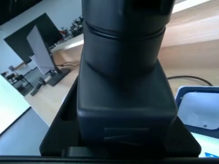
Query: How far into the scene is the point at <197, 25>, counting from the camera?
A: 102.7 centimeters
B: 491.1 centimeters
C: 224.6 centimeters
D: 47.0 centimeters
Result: D
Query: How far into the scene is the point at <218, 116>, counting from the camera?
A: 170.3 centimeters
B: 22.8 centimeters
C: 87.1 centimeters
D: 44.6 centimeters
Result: B
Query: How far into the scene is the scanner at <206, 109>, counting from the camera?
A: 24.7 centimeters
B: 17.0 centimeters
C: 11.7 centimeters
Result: A
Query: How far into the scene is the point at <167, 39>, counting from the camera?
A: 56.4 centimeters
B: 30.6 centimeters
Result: A
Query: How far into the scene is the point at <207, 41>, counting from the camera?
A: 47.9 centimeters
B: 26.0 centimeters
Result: A
